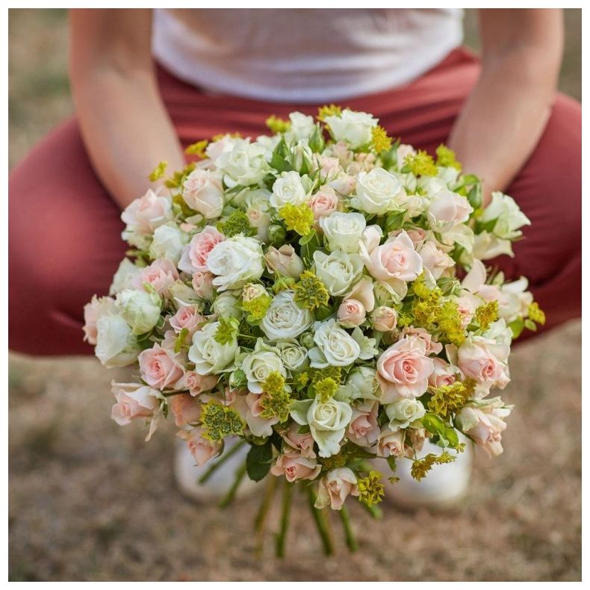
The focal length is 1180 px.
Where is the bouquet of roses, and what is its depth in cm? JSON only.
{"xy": [316, 307], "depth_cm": 92.8}
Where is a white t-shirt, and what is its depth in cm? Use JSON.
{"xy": [302, 48], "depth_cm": 127.3}
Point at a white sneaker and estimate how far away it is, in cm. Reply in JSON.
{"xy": [434, 482], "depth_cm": 135.4}
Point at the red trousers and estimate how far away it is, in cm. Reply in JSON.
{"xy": [412, 112], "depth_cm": 126.8}
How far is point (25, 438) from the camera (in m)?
1.481
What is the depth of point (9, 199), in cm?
124.8
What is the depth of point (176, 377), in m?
0.942
